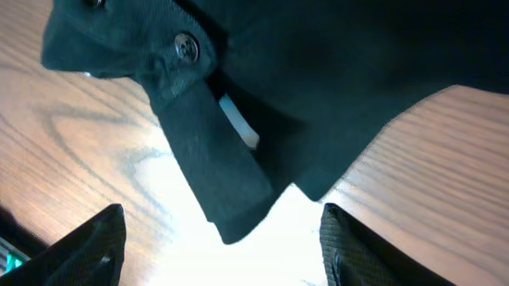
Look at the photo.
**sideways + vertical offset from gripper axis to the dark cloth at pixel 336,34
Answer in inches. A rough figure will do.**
right: 2 in, up: 2 in

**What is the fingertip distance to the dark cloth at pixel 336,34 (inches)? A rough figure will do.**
approximately 4 in

